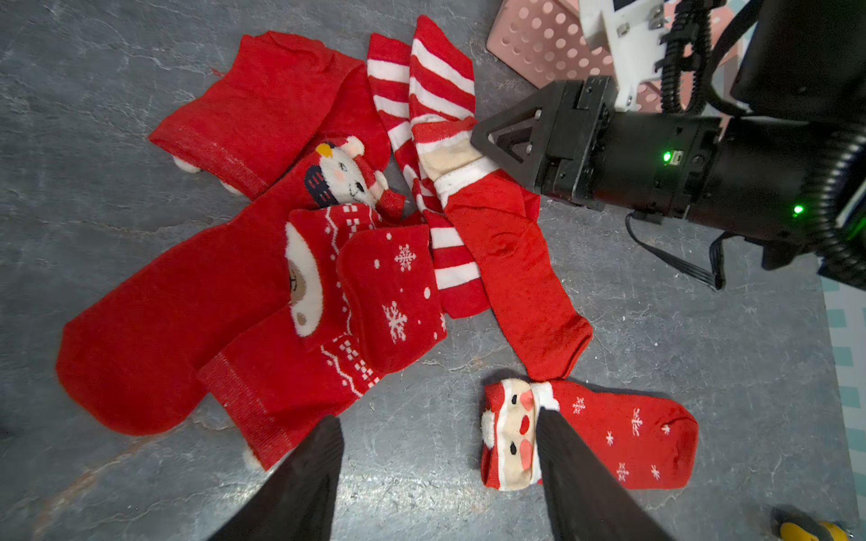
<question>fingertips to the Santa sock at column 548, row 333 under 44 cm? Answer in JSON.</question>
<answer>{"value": true}</answer>
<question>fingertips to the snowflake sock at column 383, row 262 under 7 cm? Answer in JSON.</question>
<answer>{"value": false}</answer>
